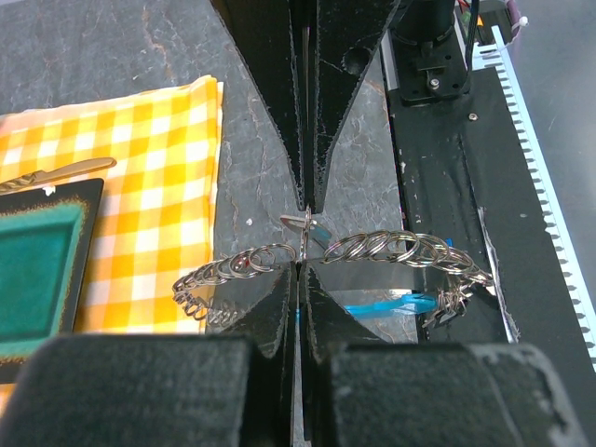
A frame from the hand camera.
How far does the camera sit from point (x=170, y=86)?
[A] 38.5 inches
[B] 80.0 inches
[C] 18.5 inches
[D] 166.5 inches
C

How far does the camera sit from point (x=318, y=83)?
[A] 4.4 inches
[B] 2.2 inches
A

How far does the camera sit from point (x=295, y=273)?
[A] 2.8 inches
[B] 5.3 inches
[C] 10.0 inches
B

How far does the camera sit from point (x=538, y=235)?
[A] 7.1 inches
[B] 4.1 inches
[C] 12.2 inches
C

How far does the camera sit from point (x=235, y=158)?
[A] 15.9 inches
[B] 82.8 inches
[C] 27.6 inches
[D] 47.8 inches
A

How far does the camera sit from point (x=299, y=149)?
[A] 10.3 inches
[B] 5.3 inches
B

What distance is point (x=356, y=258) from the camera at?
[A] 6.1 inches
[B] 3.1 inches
A

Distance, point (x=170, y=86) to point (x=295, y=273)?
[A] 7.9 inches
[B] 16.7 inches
B

